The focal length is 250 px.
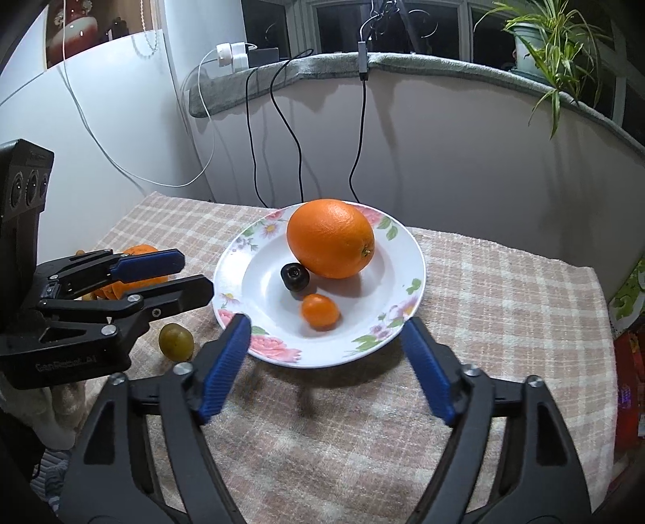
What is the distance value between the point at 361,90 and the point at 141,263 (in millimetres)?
379

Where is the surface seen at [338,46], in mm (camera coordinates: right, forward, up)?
(61, 857, 975)

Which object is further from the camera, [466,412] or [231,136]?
[231,136]

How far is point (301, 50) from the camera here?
84.6cm

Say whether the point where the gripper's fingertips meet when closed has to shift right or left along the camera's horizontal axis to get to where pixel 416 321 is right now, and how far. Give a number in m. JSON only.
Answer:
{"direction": "right", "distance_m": 0.041}

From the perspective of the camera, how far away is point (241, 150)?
50.1cm

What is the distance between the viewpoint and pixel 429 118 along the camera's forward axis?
320mm

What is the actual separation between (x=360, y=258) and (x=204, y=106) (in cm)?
49.0

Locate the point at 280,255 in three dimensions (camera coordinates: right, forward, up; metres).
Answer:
(-0.044, 0.245, -0.001)

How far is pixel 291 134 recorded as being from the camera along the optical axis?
43.5 cm

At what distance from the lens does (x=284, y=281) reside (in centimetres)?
20.3

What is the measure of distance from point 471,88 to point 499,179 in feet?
0.527

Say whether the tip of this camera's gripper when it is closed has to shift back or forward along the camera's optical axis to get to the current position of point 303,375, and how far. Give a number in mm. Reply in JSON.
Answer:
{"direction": "forward", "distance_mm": 37}

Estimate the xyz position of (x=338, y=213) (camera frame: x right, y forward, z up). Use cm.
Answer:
(1.0, 18.4, 3.1)

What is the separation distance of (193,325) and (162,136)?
19.47 inches

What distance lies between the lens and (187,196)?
567 millimetres

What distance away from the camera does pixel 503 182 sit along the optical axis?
33.1 cm

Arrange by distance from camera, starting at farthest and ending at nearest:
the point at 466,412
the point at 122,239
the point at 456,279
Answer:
the point at 122,239 → the point at 456,279 → the point at 466,412

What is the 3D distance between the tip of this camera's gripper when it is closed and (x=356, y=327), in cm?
5.6

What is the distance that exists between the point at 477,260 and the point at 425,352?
186 mm

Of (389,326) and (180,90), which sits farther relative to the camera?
(180,90)

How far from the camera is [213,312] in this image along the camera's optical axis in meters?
0.215

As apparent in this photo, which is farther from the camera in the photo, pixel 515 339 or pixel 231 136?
pixel 231 136

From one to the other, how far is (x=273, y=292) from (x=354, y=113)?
32.2cm

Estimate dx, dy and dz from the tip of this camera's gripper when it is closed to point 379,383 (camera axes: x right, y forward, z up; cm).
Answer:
(3.7, 2.7, -5.4)

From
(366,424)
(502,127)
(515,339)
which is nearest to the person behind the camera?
(366,424)

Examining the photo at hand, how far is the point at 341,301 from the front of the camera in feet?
0.672
